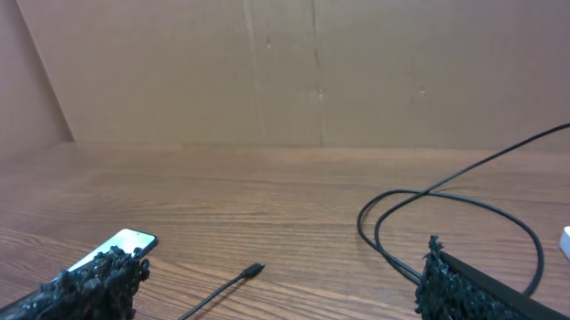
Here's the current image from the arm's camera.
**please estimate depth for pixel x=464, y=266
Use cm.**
Approximately 7.9 centimeters.

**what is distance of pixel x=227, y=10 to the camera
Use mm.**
609 millimeters, roughly.

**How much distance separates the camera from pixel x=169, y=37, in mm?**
The camera is 682 millimeters from pixel x=169, y=37.

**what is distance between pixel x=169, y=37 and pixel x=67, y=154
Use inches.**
Somewhere around 18.8 inches.

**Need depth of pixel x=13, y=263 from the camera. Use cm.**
Its depth is about 42.4 centimeters.

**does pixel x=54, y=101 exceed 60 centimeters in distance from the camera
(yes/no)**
yes

